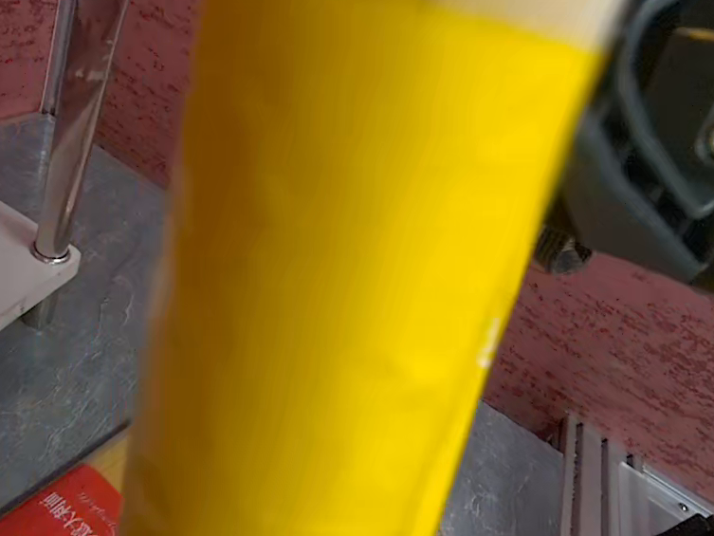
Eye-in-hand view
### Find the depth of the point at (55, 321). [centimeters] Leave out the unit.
50.9

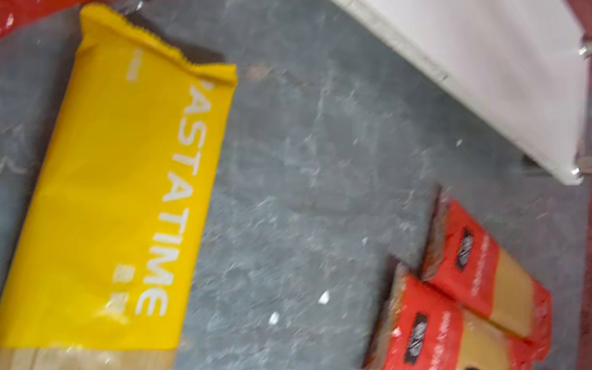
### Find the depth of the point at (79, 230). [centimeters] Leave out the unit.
21.0

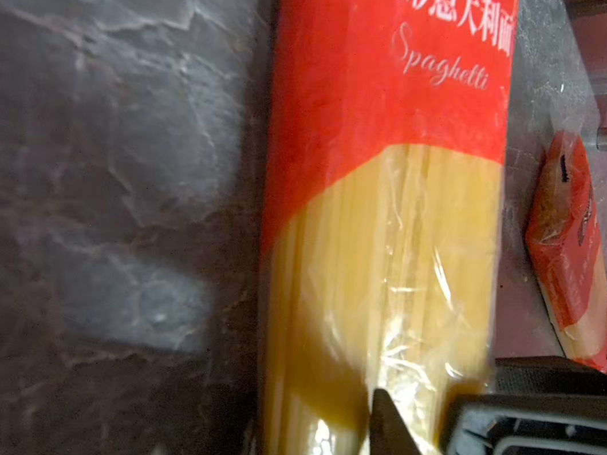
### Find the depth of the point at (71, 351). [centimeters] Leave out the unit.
7.1

